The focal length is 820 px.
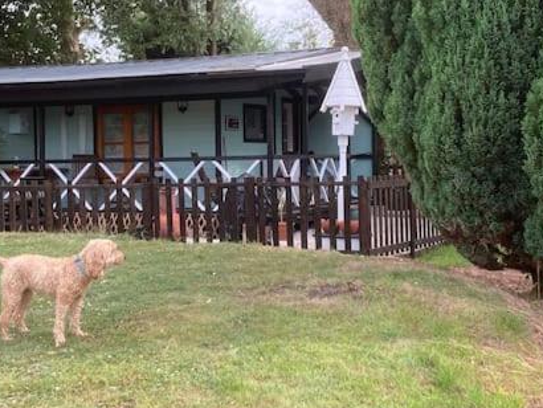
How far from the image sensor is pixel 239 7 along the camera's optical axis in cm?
3112

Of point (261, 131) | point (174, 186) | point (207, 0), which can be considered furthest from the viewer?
point (207, 0)

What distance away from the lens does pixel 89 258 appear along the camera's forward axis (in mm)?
4525

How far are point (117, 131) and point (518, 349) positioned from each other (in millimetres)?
13348

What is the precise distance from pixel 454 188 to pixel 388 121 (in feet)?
2.63

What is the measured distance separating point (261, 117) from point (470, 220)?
35.8ft

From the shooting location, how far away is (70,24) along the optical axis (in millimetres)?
27260

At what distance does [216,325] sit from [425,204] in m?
2.19

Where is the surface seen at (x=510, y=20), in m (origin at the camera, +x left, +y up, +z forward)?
(-1.66, 1.28, 5.78)

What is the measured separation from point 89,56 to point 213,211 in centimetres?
2255

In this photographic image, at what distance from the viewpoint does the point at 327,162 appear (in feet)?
54.5

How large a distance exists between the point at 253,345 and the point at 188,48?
2352 centimetres

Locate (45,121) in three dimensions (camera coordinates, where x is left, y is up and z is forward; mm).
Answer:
(4856, 1779, 17387)

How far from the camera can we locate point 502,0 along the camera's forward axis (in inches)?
226

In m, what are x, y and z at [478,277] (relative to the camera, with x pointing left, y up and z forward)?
(-1.95, -0.69, 7.86)

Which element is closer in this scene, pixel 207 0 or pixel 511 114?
pixel 511 114

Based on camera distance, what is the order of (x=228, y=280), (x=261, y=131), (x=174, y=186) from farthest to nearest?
(x=261, y=131), (x=174, y=186), (x=228, y=280)

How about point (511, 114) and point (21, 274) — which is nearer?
point (21, 274)

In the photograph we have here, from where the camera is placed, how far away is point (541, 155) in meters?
5.72

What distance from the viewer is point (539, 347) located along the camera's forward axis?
514cm

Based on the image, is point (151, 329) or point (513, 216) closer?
point (151, 329)

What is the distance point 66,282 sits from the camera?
4605 mm

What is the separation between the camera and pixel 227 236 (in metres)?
10.6
